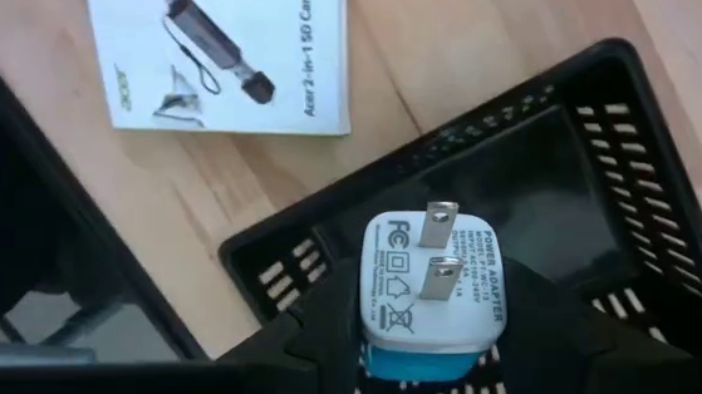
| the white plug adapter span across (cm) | 3.2 |
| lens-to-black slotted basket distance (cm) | 18.8 |
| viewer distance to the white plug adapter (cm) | 8.9 |
